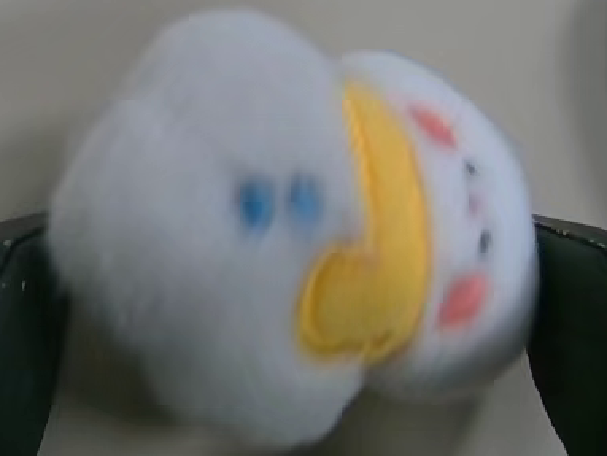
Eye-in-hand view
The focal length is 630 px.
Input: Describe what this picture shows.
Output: A slightly blurry white plush toy with pink cheeks, a yellow band around its neck and two blue spots on its body lies sideways between two dark gripper fingers, against a plain pale background.
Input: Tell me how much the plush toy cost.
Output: Can't tell its price from the photo.
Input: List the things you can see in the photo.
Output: A white plush toy with a yellow scarf-like band, two dark gripper fingers, and a pale surface behind them.
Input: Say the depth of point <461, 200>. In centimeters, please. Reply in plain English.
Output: Somewhere near 8 centimetres.
